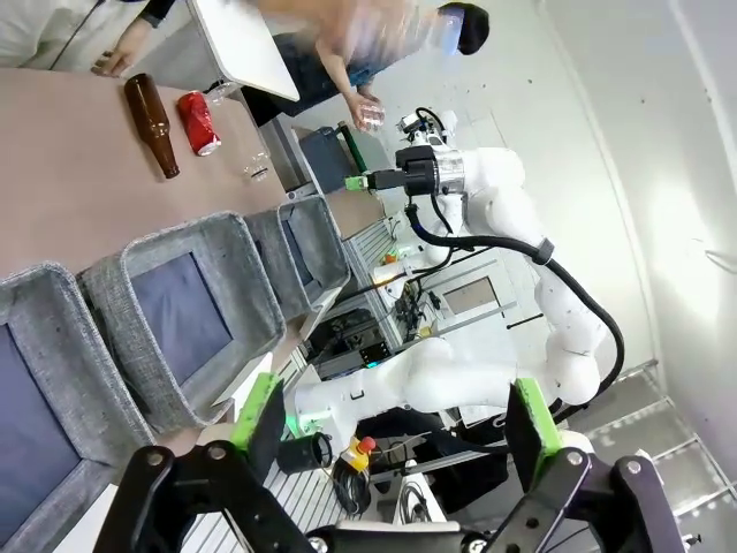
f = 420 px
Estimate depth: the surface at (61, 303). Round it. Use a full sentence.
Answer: In camera coordinates, the surface at (61, 303) has a depth of 12 inches.
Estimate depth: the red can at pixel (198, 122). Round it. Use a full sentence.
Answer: In camera coordinates, the red can at pixel (198, 122) has a depth of 28 inches.
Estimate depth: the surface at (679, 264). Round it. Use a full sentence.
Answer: In camera coordinates, the surface at (679, 264) has a depth of 95 inches.
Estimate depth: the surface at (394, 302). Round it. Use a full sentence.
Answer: In camera coordinates, the surface at (394, 302) has a depth of 84 inches.
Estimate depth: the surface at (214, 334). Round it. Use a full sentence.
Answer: In camera coordinates, the surface at (214, 334) has a depth of 25 inches.
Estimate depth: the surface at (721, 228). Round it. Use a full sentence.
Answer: In camera coordinates, the surface at (721, 228) has a depth of 73 inches.
